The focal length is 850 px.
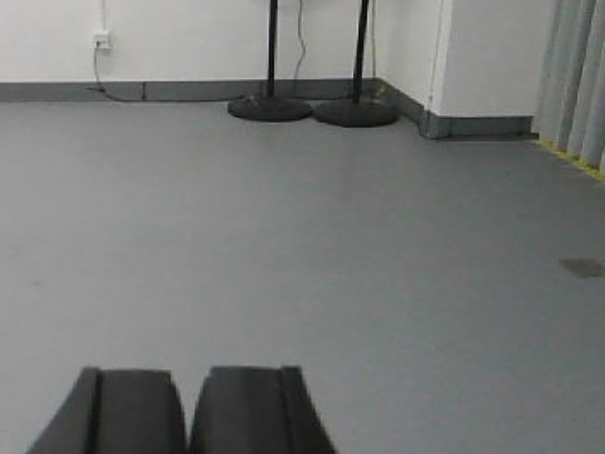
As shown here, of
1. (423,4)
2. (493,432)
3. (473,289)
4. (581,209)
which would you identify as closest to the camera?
(493,432)

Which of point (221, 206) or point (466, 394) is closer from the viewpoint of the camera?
point (466, 394)

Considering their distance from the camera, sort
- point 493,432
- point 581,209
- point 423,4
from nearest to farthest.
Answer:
point 493,432 < point 581,209 < point 423,4

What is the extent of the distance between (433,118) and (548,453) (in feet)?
7.029

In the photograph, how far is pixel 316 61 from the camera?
4.093 metres

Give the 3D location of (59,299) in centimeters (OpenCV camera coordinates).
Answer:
(-60.6, 18.3, 208.8)

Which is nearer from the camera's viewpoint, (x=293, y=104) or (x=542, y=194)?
(x=542, y=194)

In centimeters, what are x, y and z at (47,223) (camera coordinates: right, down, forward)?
(-78.0, -1.0, 255.2)

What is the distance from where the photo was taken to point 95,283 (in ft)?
7.170

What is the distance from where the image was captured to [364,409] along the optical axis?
5.716 feet

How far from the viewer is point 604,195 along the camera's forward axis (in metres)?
3.027

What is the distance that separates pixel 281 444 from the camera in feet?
0.353

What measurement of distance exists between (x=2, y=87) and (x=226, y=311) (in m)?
2.303

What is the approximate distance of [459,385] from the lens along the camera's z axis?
6.080ft

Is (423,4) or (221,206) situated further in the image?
(423,4)

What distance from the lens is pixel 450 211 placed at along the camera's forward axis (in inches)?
110.75

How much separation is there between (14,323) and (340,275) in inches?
34.01

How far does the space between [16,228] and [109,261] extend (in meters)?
0.382

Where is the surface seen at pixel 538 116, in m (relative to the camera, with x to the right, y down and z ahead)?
(0.941, -0.447, 3.605)

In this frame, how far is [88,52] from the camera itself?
3.891m

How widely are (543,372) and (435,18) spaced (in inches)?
79.30

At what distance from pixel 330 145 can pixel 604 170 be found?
3.239 feet

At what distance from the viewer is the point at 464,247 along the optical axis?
2.554m
